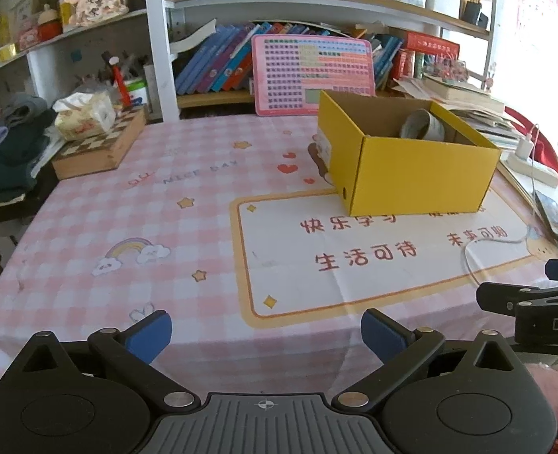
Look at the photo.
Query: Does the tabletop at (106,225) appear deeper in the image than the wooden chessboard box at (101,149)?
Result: no
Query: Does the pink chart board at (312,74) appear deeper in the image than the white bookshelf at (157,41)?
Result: yes
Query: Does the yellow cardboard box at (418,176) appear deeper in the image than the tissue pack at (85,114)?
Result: no
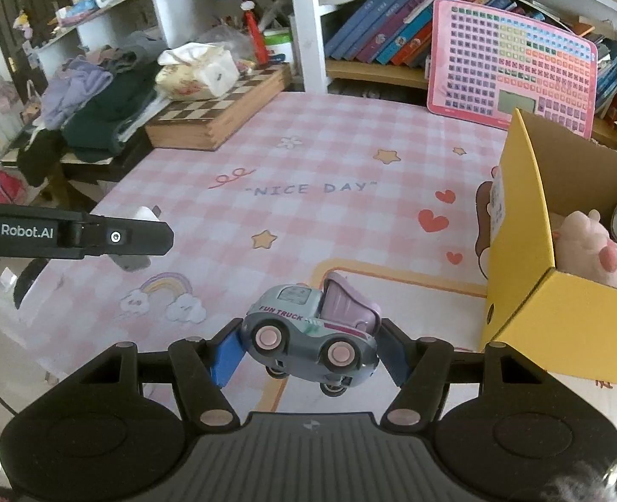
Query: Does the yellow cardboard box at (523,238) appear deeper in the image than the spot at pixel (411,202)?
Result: no
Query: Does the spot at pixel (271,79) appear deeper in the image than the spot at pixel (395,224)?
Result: yes
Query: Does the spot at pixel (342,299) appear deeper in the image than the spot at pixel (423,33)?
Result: no
